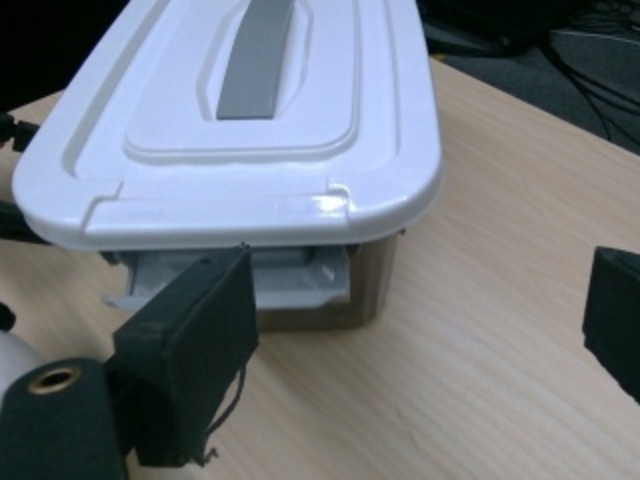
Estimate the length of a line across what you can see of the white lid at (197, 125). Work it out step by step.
Physical size ~ 18.0 cm
Endpoints: (43, 125), (437, 125)
Size in the image = 437 - 43 = 394 px
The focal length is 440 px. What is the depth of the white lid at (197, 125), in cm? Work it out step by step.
Distance from the camera = focal length * physical size / size in the image = 440 * 18.0 / 394 = 20.1 cm
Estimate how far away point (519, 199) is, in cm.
34.0
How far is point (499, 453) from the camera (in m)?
0.227
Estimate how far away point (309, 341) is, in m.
0.267
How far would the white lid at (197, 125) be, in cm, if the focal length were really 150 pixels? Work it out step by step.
Distance from the camera = focal length * physical size / size in the image = 150 * 18.0 / 394 = 6.9 cm
